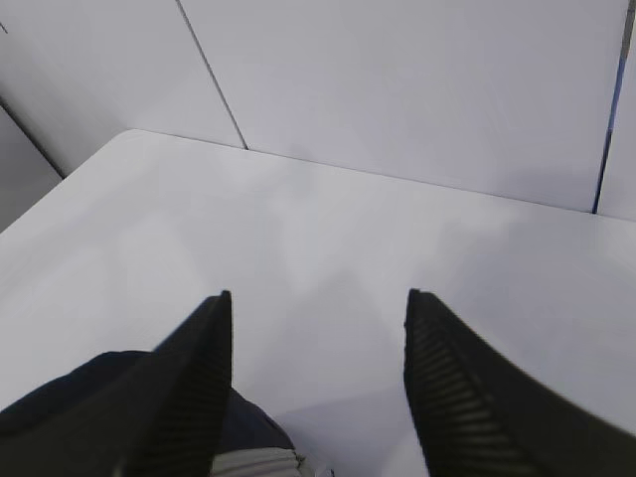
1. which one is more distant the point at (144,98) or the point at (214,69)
the point at (144,98)
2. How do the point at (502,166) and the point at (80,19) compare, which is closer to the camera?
the point at (502,166)
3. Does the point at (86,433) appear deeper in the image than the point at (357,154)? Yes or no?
no
